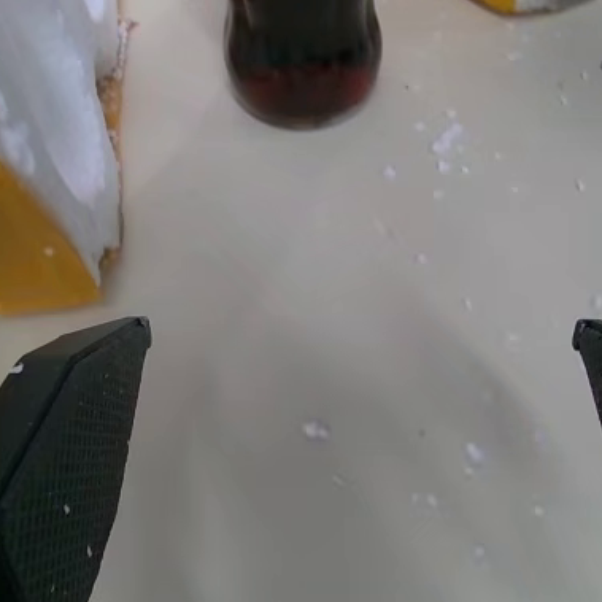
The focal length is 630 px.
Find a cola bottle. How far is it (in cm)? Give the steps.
Pixel: (291, 65)
Endpoints: (229, 17), (375, 17)
Size in the image = 375 - 229 = 146 px
Actual size ≈ 4.9 cm
Depth = focal length * actual size / size in the image = 630 * 4.9 / 146 = 21.1 cm
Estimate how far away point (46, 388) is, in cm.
7.1
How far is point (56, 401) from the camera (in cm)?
7.0
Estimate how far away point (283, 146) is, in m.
0.222
